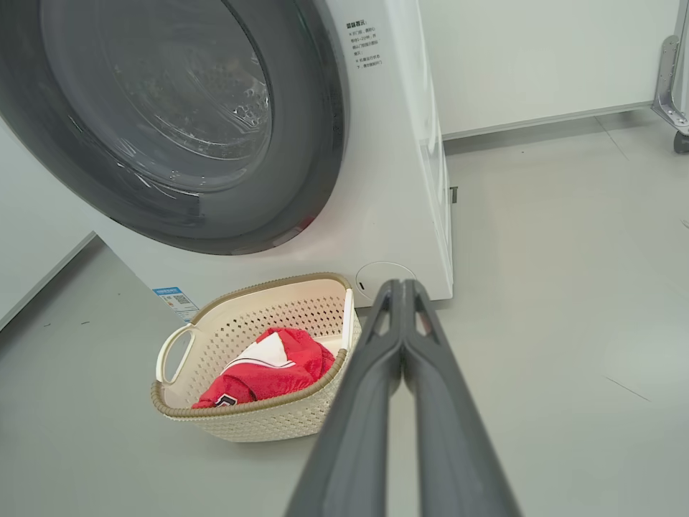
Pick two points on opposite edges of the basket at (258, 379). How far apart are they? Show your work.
True size ≈ 24.3 cm
Edge pixels: (242, 289), (270, 440)
Size in the image = √((270 − 242)² + (440 − 289)²) = 154 px
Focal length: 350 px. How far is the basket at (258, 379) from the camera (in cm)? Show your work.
Depth = focal length × true size ÷ size in the image = 350 × 24.3 ÷ 154 = 55.2 cm
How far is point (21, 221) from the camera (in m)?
0.970
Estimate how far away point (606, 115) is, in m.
1.046
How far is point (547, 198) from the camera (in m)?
0.819
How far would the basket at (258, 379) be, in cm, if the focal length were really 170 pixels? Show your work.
Depth = focal length × true size ÷ size in the image = 170 × 24.3 ÷ 154 = 26.8 cm
